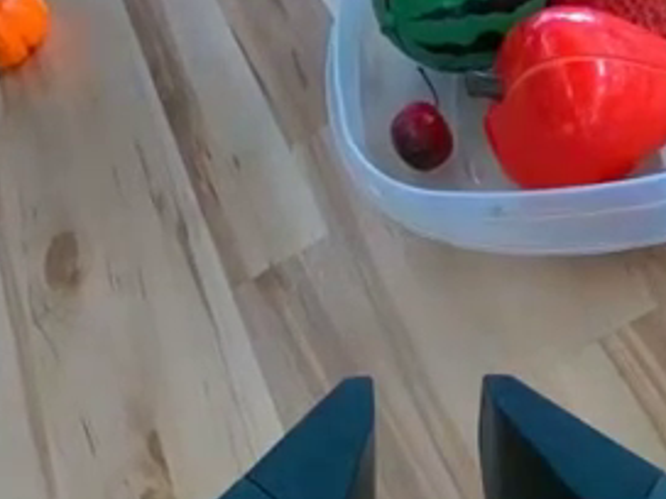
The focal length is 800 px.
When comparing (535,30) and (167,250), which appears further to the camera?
(167,250)

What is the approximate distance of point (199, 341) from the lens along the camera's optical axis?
0.305m

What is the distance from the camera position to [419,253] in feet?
0.945

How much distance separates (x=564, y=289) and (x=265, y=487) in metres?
0.209

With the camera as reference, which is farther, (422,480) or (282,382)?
(282,382)

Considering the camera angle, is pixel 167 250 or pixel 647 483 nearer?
pixel 647 483

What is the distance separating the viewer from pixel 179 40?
1.307 ft

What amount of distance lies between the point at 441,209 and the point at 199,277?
0.109 meters

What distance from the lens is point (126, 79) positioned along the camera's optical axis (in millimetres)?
398

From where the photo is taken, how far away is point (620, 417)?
23.7 centimetres

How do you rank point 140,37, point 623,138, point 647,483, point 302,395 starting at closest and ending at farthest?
1. point 647,483
2. point 623,138
3. point 302,395
4. point 140,37

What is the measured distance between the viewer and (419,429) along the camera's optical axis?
0.257 m

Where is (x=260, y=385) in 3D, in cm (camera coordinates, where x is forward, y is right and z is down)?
(28.6, -2.6, 4.9)

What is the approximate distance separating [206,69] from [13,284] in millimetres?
131

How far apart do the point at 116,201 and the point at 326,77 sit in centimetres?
11.0

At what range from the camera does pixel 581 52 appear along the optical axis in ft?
0.809

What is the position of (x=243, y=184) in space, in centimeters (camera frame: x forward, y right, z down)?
(33.1, -3.7, -2.7)

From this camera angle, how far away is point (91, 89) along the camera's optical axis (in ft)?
1.327

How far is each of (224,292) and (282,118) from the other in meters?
0.083

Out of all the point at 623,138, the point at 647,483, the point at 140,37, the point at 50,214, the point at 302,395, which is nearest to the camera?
the point at 647,483

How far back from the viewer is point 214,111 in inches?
14.09

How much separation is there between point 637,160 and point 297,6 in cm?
19.5

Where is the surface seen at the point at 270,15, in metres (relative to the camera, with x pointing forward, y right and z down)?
(0.385, -0.030, -0.112)
